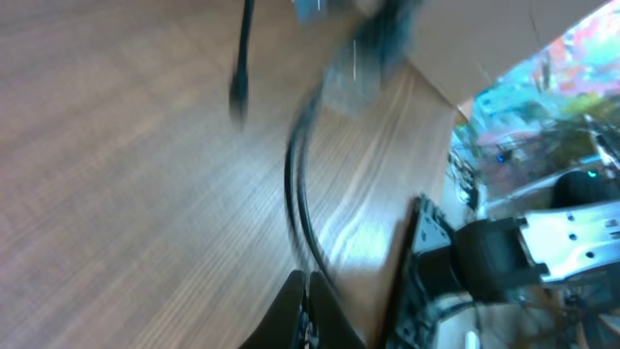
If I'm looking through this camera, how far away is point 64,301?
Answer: Approximately 9.2in
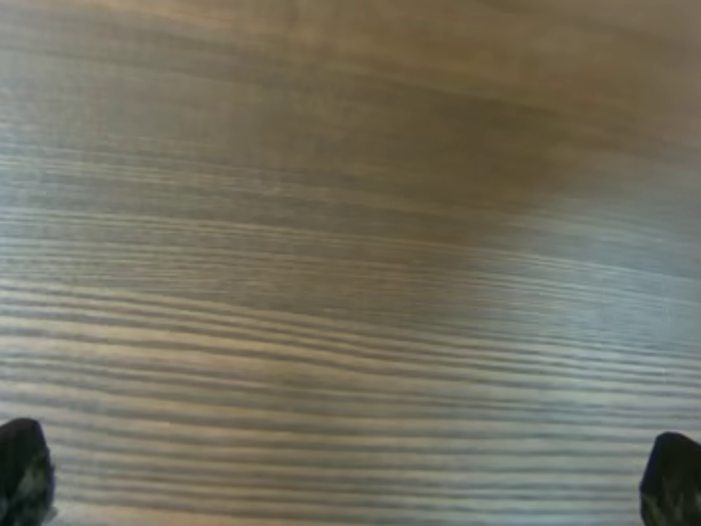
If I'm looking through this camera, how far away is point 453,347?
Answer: Approximately 12.4in
